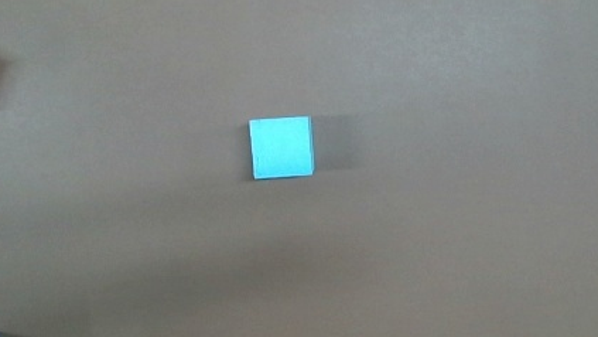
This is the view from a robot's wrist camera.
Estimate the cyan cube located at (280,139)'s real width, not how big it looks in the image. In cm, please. 5.9
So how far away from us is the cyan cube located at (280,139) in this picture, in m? 0.547
